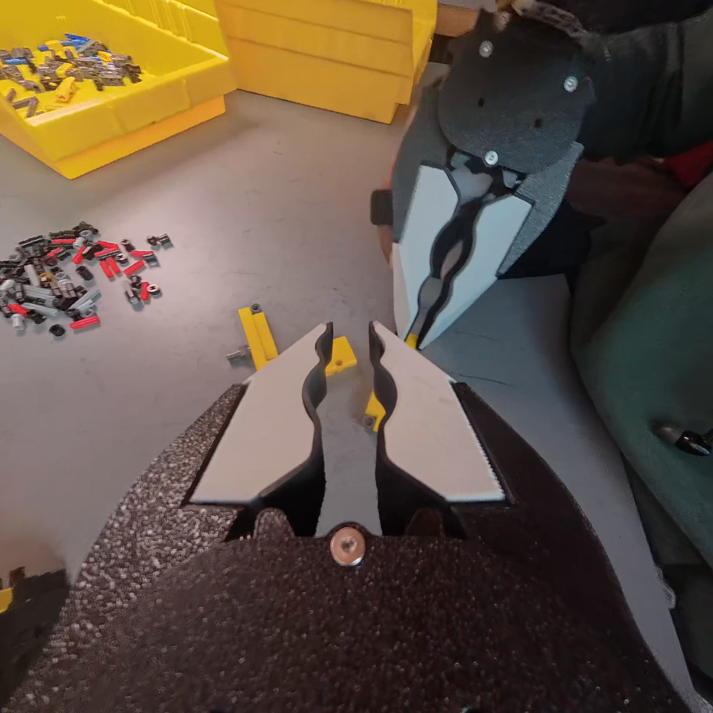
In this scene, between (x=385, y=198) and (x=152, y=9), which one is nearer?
(x=385, y=198)

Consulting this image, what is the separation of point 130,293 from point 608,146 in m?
0.404

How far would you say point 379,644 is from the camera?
4.1cm

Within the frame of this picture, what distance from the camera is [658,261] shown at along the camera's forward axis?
0.179 meters

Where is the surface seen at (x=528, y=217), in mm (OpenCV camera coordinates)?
(95, -77, 165)

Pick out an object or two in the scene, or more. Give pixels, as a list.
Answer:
- beam (373, 407)

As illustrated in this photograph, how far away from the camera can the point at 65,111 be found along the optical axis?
9.39 inches

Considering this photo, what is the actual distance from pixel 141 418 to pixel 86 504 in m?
0.048

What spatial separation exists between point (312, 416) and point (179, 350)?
0.165 m

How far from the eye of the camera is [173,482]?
0.066m

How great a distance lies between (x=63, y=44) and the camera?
1.278ft

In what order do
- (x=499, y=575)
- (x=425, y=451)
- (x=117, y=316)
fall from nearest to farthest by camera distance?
(x=499, y=575), (x=425, y=451), (x=117, y=316)

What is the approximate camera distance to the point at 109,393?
0.187 metres

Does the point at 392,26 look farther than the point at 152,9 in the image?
No

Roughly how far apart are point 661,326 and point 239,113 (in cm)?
45.8

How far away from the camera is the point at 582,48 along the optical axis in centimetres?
13.6

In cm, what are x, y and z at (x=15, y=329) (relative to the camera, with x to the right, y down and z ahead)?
(-23.0, -1.8, 20.1)

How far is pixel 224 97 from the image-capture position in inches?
14.78
